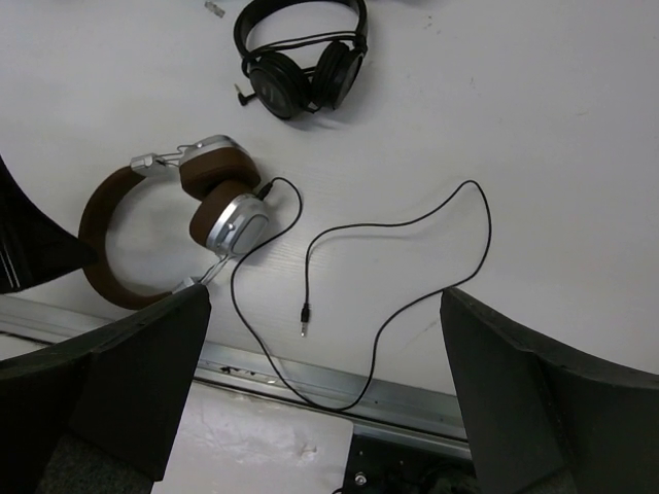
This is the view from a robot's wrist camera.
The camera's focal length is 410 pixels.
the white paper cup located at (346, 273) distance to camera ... No white paper cup in view.
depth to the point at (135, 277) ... 443 mm.
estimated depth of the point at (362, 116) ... 453 mm.
